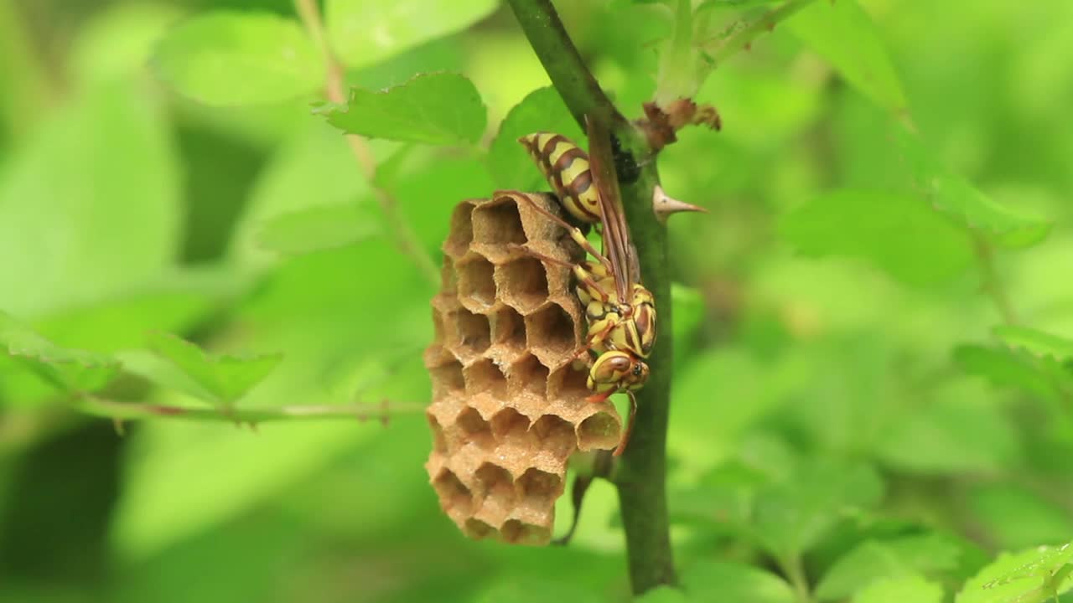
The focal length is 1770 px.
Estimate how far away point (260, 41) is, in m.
0.17
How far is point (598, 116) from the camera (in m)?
0.13
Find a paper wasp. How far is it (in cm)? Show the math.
Location: (609, 267)
Endpoints: (567, 138), (621, 450)
Span in pixels = √((621 − 567)² + (450 − 138)²) = 317 px
Real span ≈ 2.3 cm
Distance from the camera = focal length × real span ÷ span in pixels = 1770 × 2.3 ÷ 317 = 12.8 cm
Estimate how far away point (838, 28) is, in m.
0.15
